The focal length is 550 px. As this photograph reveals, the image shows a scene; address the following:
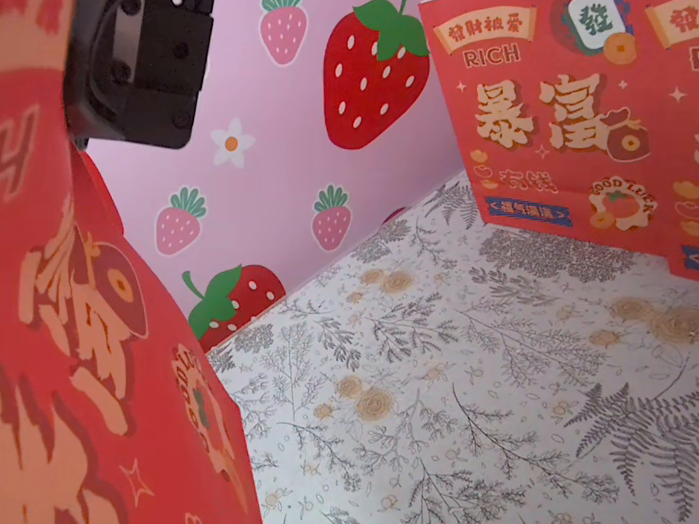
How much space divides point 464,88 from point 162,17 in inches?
19.65

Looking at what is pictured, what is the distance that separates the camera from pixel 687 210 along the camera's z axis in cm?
55.2

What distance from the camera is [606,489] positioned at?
468 millimetres

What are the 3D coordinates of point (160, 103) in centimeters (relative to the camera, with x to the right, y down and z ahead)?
(-7.4, -5.8, 20.8)

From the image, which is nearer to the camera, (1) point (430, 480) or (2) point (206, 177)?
(1) point (430, 480)

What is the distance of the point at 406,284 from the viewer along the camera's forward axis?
728mm

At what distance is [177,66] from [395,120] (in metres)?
0.678

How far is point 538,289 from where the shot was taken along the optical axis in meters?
0.649

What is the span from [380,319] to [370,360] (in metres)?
0.064

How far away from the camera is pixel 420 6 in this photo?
624 mm

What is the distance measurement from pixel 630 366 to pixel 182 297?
20.86 inches

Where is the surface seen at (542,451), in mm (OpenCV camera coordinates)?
(148, 145, 505)

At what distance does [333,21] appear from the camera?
0.767 metres

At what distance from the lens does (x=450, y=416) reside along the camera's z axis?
1.832 ft

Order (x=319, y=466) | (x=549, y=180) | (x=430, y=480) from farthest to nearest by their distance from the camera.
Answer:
(x=549, y=180)
(x=319, y=466)
(x=430, y=480)

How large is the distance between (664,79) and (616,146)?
0.342 feet

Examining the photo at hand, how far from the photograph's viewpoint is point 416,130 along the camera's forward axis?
0.889 metres

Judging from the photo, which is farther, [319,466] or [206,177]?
[206,177]

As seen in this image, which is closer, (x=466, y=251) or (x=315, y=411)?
(x=315, y=411)

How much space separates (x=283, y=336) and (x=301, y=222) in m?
0.183

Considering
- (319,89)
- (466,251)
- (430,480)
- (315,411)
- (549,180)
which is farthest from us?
(319,89)

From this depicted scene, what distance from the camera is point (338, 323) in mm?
714

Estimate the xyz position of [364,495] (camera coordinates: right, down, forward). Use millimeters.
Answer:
(9, 199, 519)
